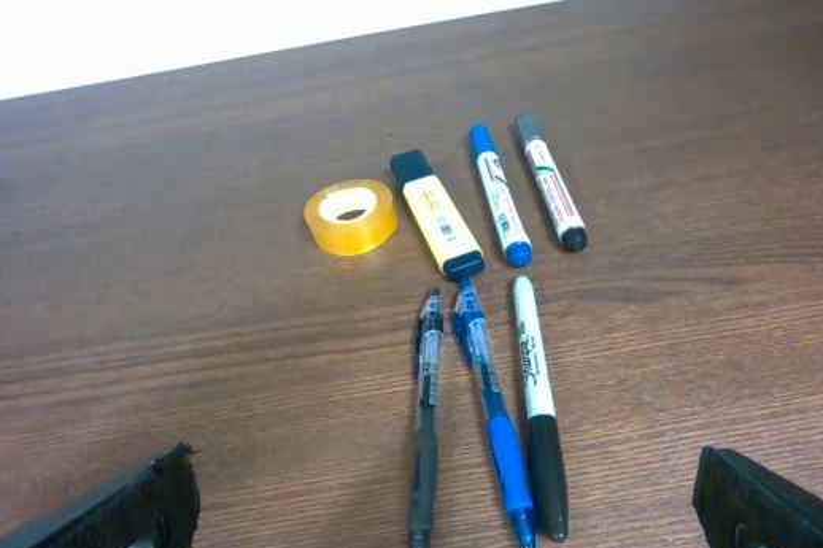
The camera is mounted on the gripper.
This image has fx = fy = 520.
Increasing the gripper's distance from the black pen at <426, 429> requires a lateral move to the right.
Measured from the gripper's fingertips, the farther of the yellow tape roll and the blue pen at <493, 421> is the yellow tape roll.
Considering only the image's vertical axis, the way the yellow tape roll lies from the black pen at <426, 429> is up.
